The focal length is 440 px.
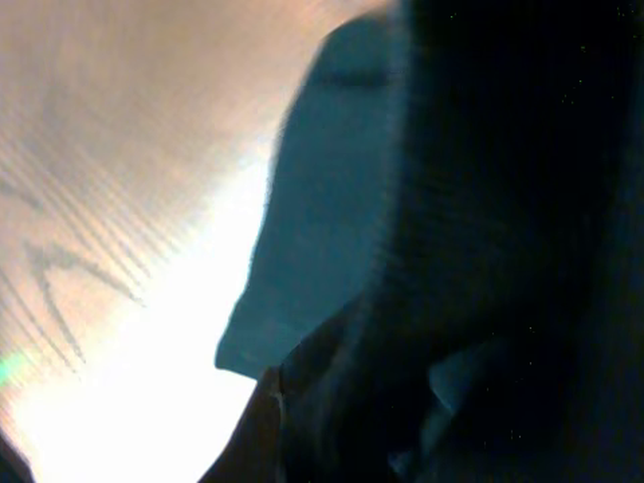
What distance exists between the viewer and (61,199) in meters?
0.25

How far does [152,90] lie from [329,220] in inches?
4.58

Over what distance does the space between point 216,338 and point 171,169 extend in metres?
0.09

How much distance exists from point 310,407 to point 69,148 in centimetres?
23.7

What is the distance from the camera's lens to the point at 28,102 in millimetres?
247

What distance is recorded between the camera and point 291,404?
0.07 m

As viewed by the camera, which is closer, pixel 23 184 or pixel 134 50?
pixel 134 50

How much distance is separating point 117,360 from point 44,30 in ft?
0.65

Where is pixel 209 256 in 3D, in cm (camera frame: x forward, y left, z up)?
(22.4, 5.8, -0.8)

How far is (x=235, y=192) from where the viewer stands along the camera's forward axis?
213 mm

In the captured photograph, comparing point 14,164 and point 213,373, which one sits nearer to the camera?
point 213,373

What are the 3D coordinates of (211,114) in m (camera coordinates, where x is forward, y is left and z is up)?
(0.210, 0.054, 0.062)

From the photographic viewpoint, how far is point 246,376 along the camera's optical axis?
0.23m

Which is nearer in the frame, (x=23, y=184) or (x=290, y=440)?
(x=290, y=440)

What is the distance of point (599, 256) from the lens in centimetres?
15.0

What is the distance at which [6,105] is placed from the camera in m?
0.25

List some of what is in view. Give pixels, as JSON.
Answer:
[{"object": "black fabric", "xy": [515, 201]}]

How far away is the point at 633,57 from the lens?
143mm
